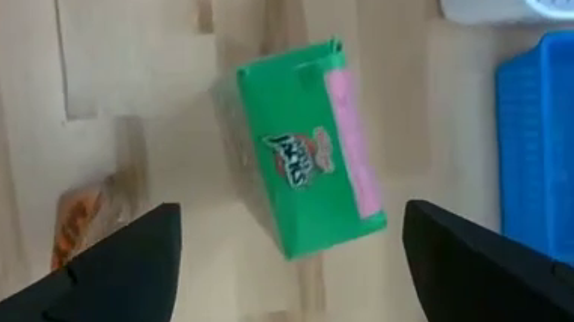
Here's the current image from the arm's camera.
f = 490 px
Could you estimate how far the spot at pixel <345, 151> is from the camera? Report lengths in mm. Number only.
174
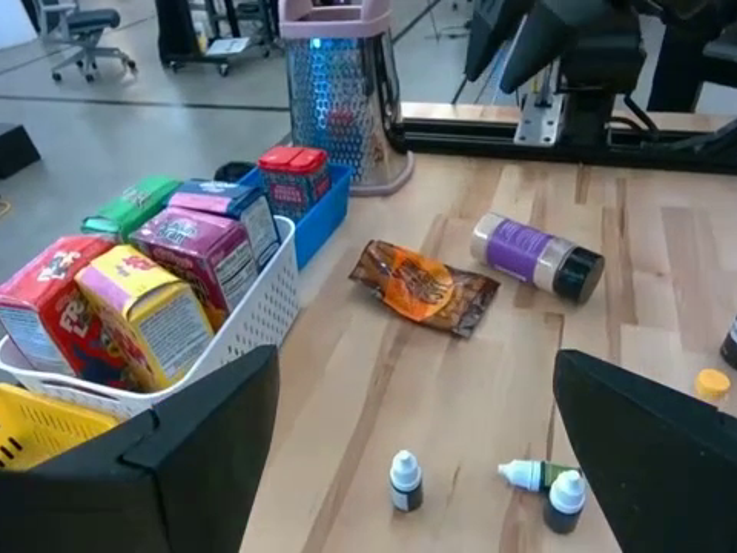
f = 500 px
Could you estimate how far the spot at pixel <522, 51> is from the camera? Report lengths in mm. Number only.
304
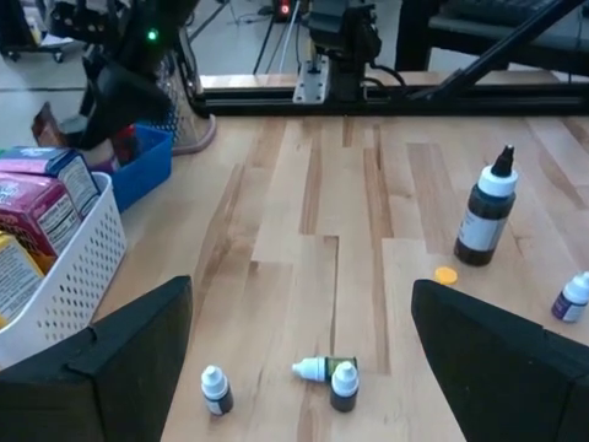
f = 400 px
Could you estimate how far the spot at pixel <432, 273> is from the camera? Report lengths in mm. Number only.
387
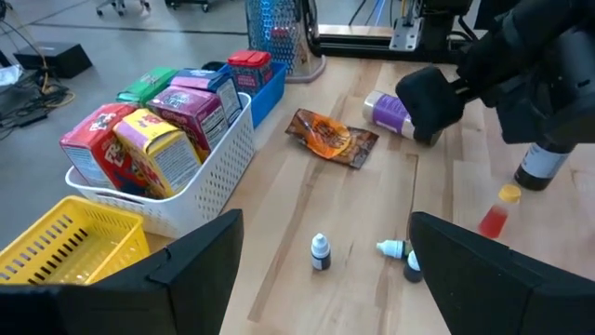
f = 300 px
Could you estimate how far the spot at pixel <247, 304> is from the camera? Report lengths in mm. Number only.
288
